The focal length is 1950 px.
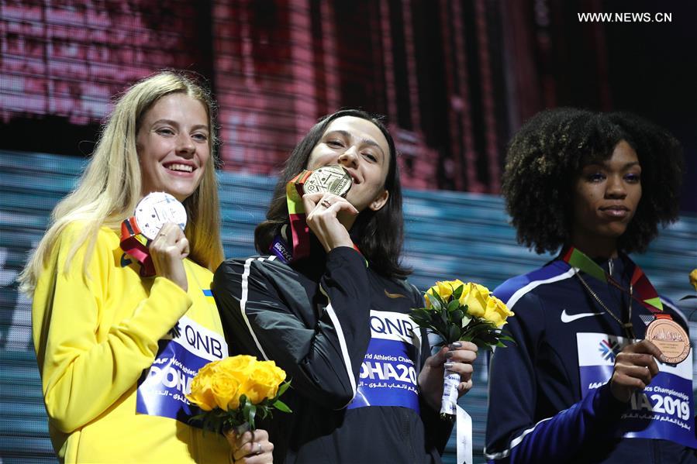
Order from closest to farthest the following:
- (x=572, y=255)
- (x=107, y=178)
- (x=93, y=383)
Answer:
1. (x=93, y=383)
2. (x=107, y=178)
3. (x=572, y=255)

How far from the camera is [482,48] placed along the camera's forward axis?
9.98 meters

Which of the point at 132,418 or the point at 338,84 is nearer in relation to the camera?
the point at 132,418

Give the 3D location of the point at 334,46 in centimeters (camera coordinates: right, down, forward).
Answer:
(-7, -88, 923)

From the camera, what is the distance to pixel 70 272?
5805 mm

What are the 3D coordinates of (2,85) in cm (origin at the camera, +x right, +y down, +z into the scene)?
(-141, -60, 796)

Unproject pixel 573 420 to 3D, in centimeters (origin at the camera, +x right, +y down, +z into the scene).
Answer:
(79, 66, 684)

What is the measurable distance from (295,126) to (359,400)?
9.64 feet

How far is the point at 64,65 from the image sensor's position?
8.12 m

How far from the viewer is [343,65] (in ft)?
30.2

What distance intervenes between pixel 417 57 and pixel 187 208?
9.57 feet

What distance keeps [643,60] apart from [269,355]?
198 inches

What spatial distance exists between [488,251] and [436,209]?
36cm

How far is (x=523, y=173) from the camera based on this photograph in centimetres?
869

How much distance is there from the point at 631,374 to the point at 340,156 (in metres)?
1.31

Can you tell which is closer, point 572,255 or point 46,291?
point 46,291

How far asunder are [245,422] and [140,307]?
0.48 metres

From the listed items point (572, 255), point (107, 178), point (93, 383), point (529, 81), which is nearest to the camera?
point (93, 383)

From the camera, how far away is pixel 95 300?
5.80 m

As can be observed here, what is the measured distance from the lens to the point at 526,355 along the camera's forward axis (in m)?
7.34

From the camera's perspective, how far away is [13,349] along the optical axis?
7.46m

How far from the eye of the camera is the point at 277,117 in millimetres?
8797

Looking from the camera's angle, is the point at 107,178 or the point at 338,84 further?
the point at 338,84
